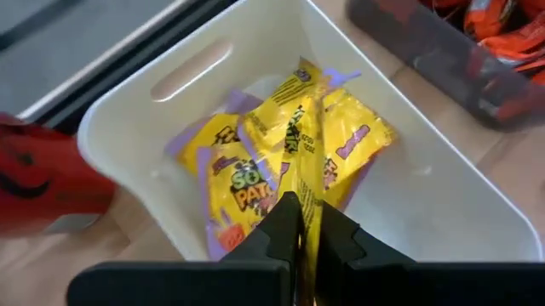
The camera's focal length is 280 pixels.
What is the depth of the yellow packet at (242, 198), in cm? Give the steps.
True span ≈ 4.7 cm
Opposite edges: (204, 204), (276, 193)
Apparent span = √((276 − 204)² + (204 − 193)²) = 73 px
Distance = focal length × true span ÷ apparent span = 280 × 4.7 ÷ 73 = 18.0 cm
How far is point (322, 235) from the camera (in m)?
0.074
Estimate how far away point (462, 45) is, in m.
0.179
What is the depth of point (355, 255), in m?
0.060
